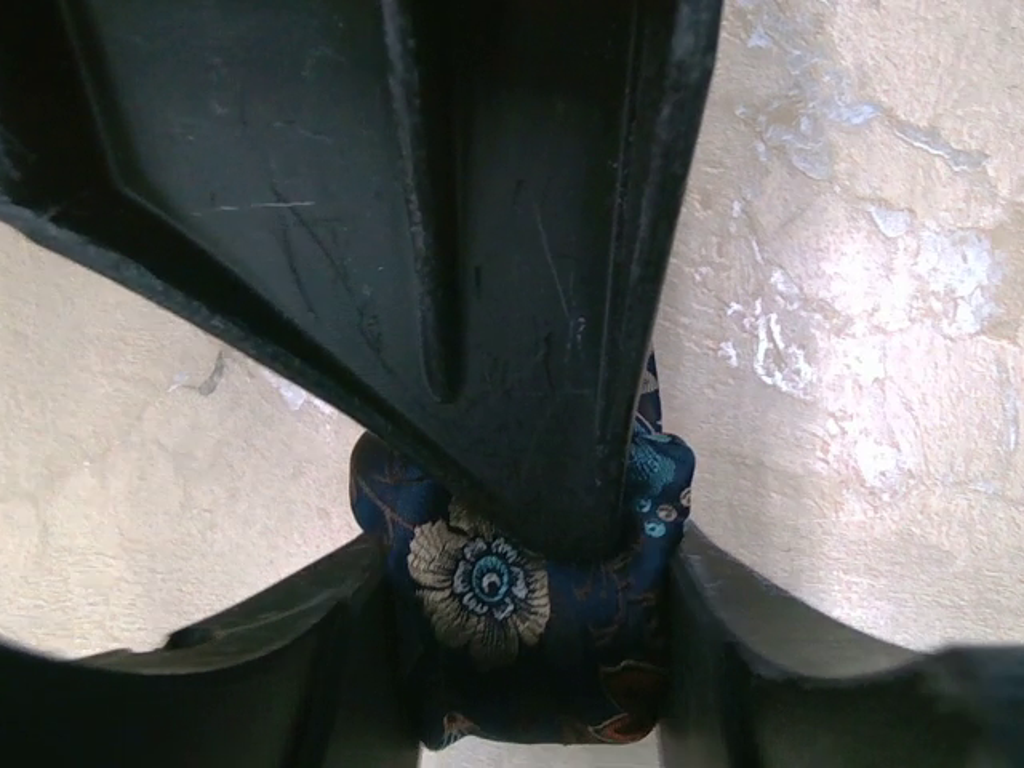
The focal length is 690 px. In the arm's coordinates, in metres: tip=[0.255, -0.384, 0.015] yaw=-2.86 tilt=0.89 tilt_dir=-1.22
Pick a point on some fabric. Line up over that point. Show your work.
Fabric: pixel (533, 652)
Spot straight below the gripper: (544, 500)
Error right in the image ≈ 0.003 m
Error up in the image ≈ -0.019 m
Image right, in the arm's axes = (cos(yaw), sin(yaw)) = (cos(-2.86), sin(-2.86)) = (-0.961, -0.278)
Image up, in the arm's axes = (-sin(yaw), cos(yaw)) = (0.278, -0.961)
Move = error right × image right + error up × image up = 0.003 × (-0.961, -0.278) + (-0.019) × (0.278, -0.961) = (-0.008, 0.017) m
New position = tip + move = (0.255, -0.384) + (-0.008, 0.017) = (0.247, -0.367) m
Length of the move = √((-0.008)² + 0.017²) = 0.019 m
Lined up before moving (within 0.02 m)? 0.019 < 0.02, so yes
